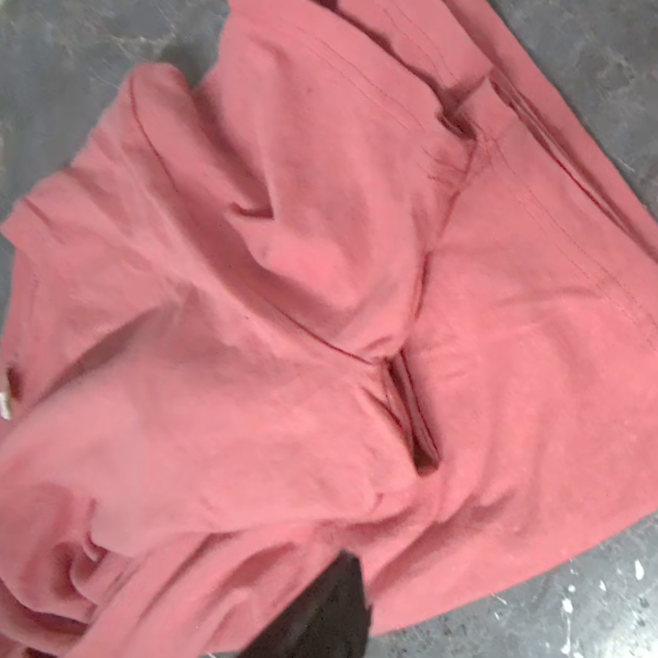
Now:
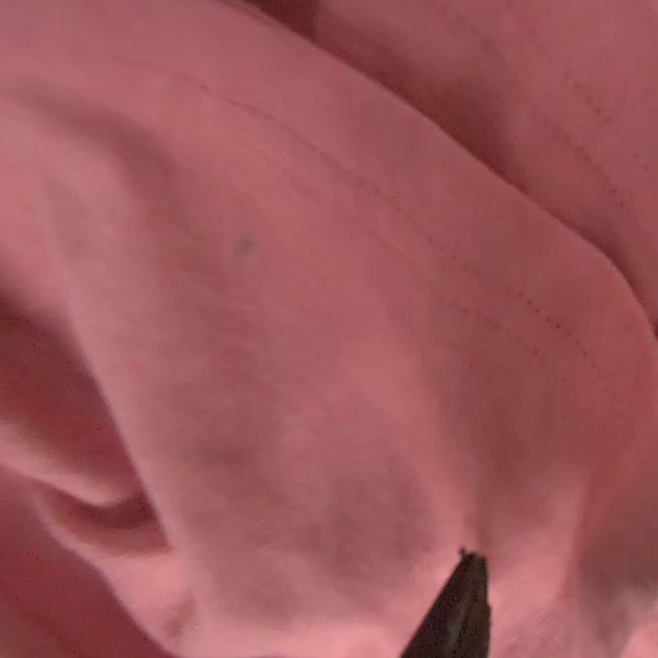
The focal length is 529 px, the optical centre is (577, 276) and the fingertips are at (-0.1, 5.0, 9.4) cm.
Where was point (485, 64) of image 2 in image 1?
[392, 24]
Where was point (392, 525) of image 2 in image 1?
[350, 207]
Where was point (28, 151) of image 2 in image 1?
[253, 57]
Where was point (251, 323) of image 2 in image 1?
[308, 118]
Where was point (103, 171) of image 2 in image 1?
[269, 63]
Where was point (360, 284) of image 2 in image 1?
[347, 104]
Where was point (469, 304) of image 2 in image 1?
[380, 106]
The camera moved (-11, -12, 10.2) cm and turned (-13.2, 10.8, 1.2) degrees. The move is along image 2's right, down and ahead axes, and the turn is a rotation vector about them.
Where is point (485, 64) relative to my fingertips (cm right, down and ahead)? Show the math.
In image 1: (392, 24)
Lens distortion: small
Without the rotation = (392, 24) rotated by (13.2, -10.8, -1.2) degrees = (218, -179)
Disparity in x = 218 − 485 = -267 px
Pixels from centre = 218 − 577 = -359 px
Depth = (focal length × move right − pixels from centre × move ahead) / disparity = (529 × (-11) − (-359) × 10.2) / (-267) = (-5819 − (-3661.8)) / (-267) = -2157.2 / (-267) = 8.1 cm
Right of the camera = (x − centre x) × depth / focal length = (485 − 577) × 8.1 / 529 = -1.4 cm
Down from the camera = (y − centre y) × depth / focal length = (64 − 276) × 8.1 / 529 = -3.2 cm
From the fingertips = (right, down, depth) − fingertips = (-1.4, -3.2, 8.1) − (-0.1, 5.0, 9.4) = (-1.3, -8.2, -1.3) cm
Between the fingers? no
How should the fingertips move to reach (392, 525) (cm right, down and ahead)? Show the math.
In image 1: (350, 207)
Lens distortion: small
Without the rotation = (350, 207) rotated by (13.2, -10.8, -1.2) degrees = (197, 68)
Disparity in y = 68 − 525 = -457 px
Pixels from centre = 68 − 276 = -208 px
Depth = (focal length × move down − pixels from centre × move ahead) / disparity = (529 × (-12) − (-208) × 10.2) / (-457) = (-6348 − (-2121.6)) / (-457) = -4226.4 / (-457) = 9.2 cm
Right of the camera ≈ -3.2 cm
Down from the camera ≈ 4.1 cm
From the fingertips = (right, down, depth) − fingertips = (-3.2, 4.1, 9.2) − (-0.1, 5.0, 9.4) = (-3.1, -0.9, -0.2) cm
Between the fingers? maybe
